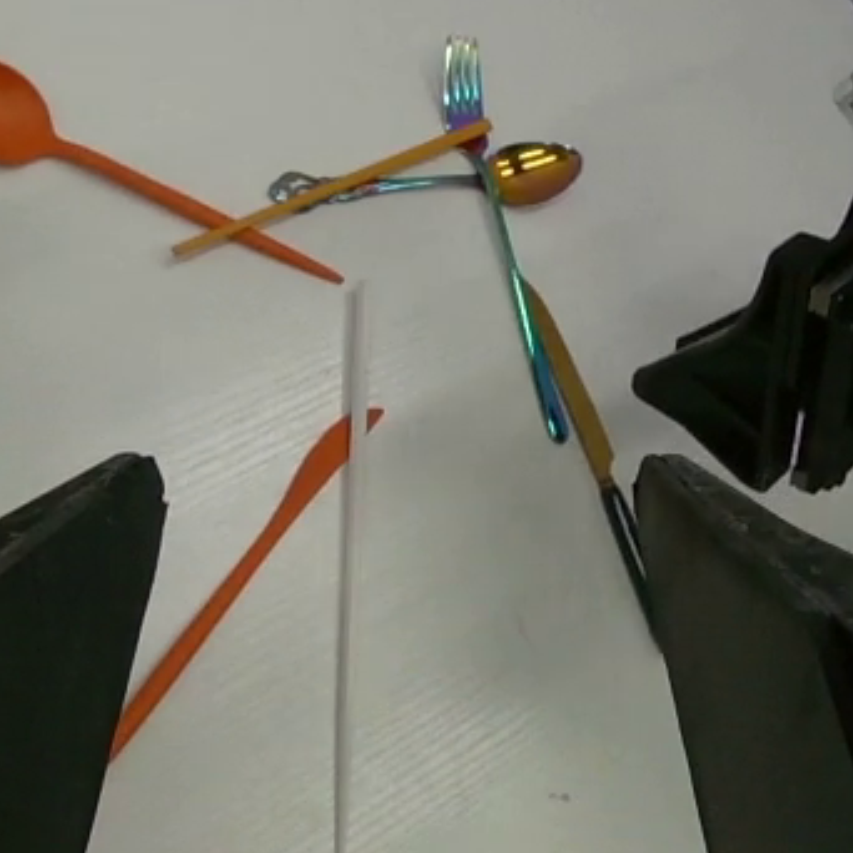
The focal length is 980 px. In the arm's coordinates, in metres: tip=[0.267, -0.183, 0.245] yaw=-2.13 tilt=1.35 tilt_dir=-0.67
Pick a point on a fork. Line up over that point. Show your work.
Fork: pixel (465, 76)
Spot straight below the gripper: (133, 660)
Gap right in the image ≈ 0.129 m
Gap up in the image ≈ 0.295 m
Image right, in the arm's axes = (cos(yaw), sin(yaw)) = (cos(-2.13), sin(-2.13)) = (-0.531, -0.848)
Image up, in the arm's axes = (-sin(yaw), cos(yaw)) = (0.848, -0.531)
Move = gap right × image right + gap up × image up = 0.129 × (-0.531, -0.848) + 0.295 × (0.848, -0.531) = (0.182, -0.266) m
New position = tip + move = (0.267, -0.183) + (0.182, -0.266) = (0.449, -0.449) m
Length of the move = √(0.182² + (-0.266)²) = 0.322 m
Already lined up (within 0.02 m)? 0.322 ≥ 0.02, so no
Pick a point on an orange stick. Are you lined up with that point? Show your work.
Orange stick: pixel (332, 450)
Spot straight below the gripper: (133, 660)
Gap right in the image ≈ 0.070 m
Gap up in the image ≈ 0.088 m
Image right, in the arm's axes = (cos(yaw), sin(yaw)) = (cos(-2.13), sin(-2.13)) = (-0.531, -0.848)
Image up, in the arm's axes = (-sin(yaw), cos(yaw)) = (0.848, -0.531)
Move = gap right × image right + gap up × image up = 0.070 × (-0.531, -0.848) + 0.088 × (0.848, -0.531) = (0.037, -0.106) m
New position = tip + move = (0.267, -0.183) + (0.037, -0.106) = (0.304, -0.289) m
Length of the move = √(0.037² + (-0.106)²) = 0.112 m
Lined up (within 0.02 m)? 0.112 ≥ 0.02, so no
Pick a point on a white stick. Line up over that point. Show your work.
White stick: pixel (355, 355)
Spot straight below the gripper: (133, 660)
Gap right in the image ≈ 0.078 m
Gap up in the image ≈ 0.131 m
Image right, in the arm's axes = (cos(yaw), sin(yaw)) = (cos(-2.13), sin(-2.13)) = (-0.531, -0.848)
Image up, in the arm's axes = (-sin(yaw), cos(yaw)) = (0.848, -0.531)
Move = gap right × image right + gap up × image up = 0.078 × (-0.531, -0.848) + 0.131 × (0.848, -0.531) = (0.070, -0.136) m
New position = tip + move = (0.267, -0.183) + (0.070, -0.136) = (0.337, -0.319) m
Length of the move = √(0.070² + (-0.136)²) = 0.153 m
Already lined up (within 0.02 m)? 0.153 ≥ 0.02, so no
